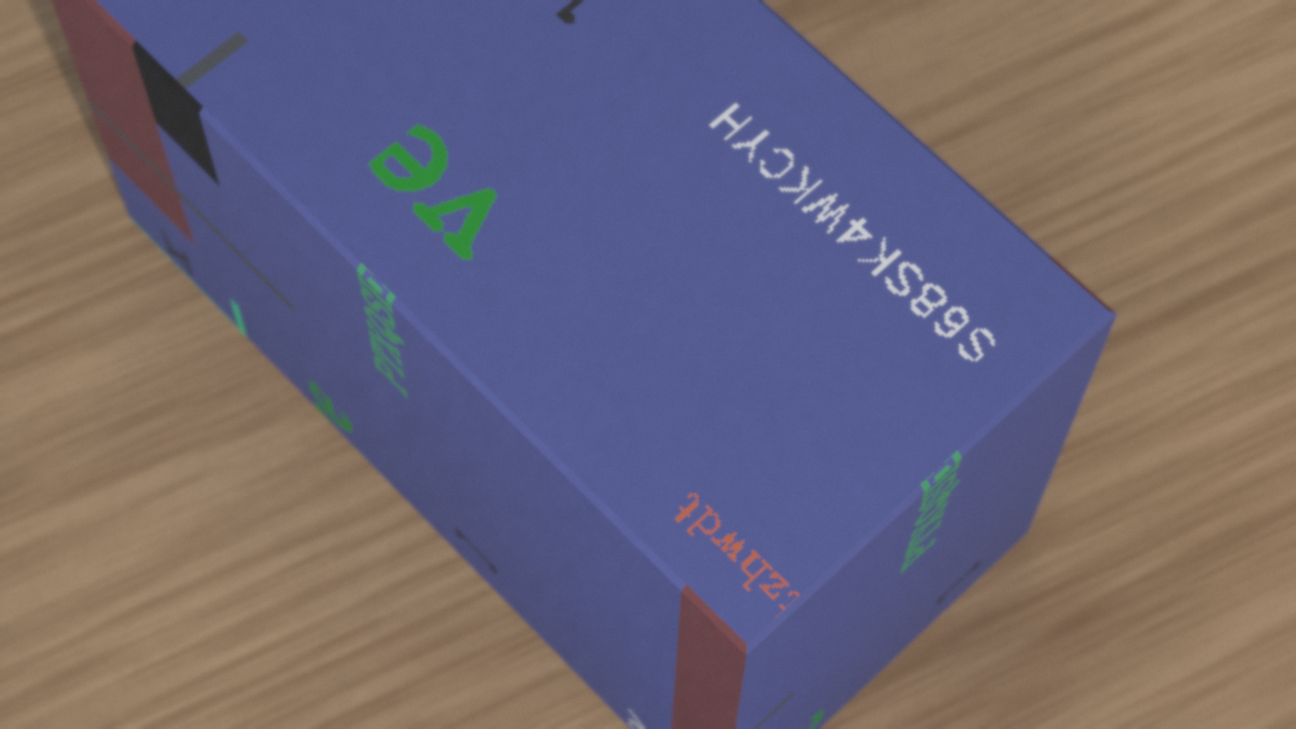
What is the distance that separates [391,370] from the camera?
13.17 inches

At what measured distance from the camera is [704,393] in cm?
30.7

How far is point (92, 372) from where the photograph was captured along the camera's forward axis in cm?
38.9

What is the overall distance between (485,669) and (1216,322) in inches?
4.80

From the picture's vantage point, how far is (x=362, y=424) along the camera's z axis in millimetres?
369

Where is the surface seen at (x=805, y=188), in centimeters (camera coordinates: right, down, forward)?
(1.9, -2.1, 31.8)

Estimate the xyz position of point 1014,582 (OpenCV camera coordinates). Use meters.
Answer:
(0.053, 0.031, 0.377)

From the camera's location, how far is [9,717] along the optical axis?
14.45 inches

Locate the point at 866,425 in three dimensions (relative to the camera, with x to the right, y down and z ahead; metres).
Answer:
(0.025, 0.007, 0.305)

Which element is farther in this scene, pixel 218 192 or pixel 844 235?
pixel 218 192

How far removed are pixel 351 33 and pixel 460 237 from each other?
3.2 centimetres

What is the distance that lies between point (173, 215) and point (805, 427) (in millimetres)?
113

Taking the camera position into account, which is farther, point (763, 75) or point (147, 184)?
point (147, 184)

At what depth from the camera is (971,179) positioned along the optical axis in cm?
40.5

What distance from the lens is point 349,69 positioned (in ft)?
1.064

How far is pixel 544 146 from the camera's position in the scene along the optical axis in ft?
1.051

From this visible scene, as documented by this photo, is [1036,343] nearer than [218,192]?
Yes

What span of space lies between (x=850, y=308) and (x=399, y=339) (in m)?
0.055

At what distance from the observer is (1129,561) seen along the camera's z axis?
1.243 ft

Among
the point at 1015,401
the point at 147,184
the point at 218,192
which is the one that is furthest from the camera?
the point at 147,184

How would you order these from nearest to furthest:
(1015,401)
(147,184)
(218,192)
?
1. (1015,401)
2. (218,192)
3. (147,184)
